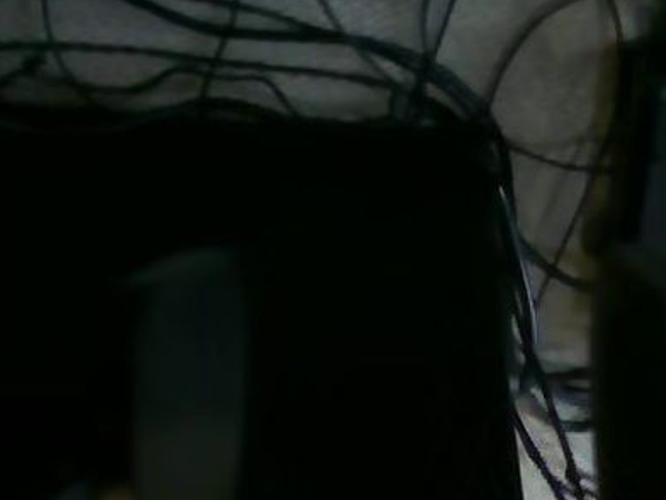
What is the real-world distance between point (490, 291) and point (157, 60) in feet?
1.058

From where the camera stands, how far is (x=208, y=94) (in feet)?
2.165

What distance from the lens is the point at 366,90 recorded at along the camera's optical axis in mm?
642

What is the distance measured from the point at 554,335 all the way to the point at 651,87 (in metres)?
0.205

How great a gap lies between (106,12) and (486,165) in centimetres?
26.7

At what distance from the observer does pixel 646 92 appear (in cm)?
58.2

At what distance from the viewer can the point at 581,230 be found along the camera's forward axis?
0.657 metres

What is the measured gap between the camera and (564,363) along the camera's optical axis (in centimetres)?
70.1

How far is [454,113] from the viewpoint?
63.8 cm

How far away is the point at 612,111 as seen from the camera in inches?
24.50

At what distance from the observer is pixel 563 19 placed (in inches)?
23.76

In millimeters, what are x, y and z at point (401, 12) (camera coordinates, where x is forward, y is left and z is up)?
(619, -47, 151)

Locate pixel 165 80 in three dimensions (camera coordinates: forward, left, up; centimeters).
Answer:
(66.1, 10.9, 11.1)

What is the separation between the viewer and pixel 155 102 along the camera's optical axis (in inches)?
26.23

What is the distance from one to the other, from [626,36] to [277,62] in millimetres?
230

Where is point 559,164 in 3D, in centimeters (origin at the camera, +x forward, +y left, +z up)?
(64.1, -15.9, 5.9)
